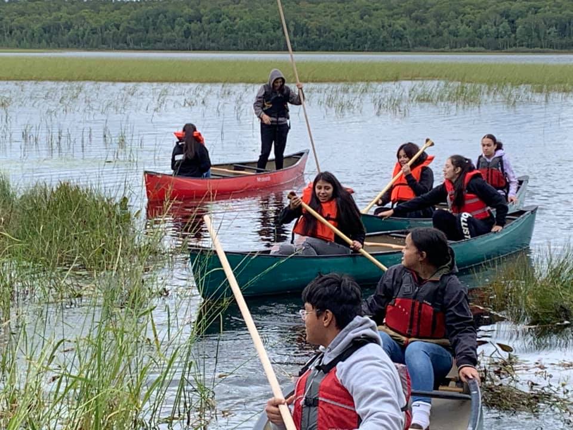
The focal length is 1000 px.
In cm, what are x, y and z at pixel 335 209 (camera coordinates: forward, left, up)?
(832, -41, 5)

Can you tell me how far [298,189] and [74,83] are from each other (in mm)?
24158

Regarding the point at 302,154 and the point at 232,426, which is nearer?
the point at 232,426

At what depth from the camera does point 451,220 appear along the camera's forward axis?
30.8 feet

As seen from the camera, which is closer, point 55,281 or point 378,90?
point 55,281

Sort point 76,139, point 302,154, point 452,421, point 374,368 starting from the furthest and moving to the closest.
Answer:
point 76,139 → point 302,154 → point 452,421 → point 374,368

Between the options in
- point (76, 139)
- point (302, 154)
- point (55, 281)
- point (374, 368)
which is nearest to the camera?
point (374, 368)

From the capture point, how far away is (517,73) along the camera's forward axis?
134ft

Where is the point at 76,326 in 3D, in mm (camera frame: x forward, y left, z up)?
(7555, 1582, -842)

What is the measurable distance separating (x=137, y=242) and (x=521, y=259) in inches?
153

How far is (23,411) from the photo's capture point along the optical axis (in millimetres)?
3840

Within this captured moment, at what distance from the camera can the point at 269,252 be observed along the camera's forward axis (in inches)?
349

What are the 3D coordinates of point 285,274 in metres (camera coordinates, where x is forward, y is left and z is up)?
(8.58, 0.01, -0.51)

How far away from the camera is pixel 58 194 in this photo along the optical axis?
10.4 m

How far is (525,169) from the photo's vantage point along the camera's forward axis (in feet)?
59.4

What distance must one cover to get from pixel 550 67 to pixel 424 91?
14813mm

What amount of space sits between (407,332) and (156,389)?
1715mm

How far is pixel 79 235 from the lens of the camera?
28.2 feet

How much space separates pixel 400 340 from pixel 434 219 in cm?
396

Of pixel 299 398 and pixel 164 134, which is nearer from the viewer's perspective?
pixel 299 398

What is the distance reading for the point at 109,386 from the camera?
15.7 feet

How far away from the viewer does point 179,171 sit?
45.6ft

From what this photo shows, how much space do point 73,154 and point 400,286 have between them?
14538mm
